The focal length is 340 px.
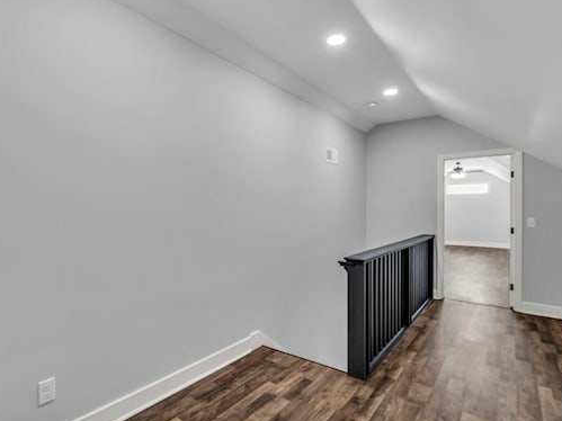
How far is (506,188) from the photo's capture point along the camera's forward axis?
10957mm

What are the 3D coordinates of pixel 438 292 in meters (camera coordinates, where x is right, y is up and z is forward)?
(2.19, -1.15, 4.96)

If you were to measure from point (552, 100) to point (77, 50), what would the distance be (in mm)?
2669

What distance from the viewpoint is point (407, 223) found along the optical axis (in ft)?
17.2

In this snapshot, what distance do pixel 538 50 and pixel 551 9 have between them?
402mm

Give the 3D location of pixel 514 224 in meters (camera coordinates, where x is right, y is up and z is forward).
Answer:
(2.90, -0.18, 4.52)

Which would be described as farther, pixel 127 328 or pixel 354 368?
pixel 354 368

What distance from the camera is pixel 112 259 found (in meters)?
1.95

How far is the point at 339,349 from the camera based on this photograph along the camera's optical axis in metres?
4.55

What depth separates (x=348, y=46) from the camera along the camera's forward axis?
288 centimetres

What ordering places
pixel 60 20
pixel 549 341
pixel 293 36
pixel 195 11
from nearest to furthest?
1. pixel 60 20
2. pixel 195 11
3. pixel 293 36
4. pixel 549 341

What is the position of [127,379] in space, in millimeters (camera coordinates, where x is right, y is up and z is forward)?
(-950, -1048, 2018)

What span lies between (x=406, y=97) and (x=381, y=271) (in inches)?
91.2

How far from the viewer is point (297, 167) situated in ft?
12.4

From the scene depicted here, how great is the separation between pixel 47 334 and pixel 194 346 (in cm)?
104

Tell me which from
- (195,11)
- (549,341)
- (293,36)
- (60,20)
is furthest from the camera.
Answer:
(549,341)

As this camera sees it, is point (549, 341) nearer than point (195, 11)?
No

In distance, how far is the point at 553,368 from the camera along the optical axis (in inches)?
112

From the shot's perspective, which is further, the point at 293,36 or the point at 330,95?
the point at 330,95

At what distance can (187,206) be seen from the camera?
244 cm

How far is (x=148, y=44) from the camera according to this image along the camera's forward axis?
7.16 ft

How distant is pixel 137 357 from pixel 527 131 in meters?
3.61

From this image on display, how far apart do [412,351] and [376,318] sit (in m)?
0.59
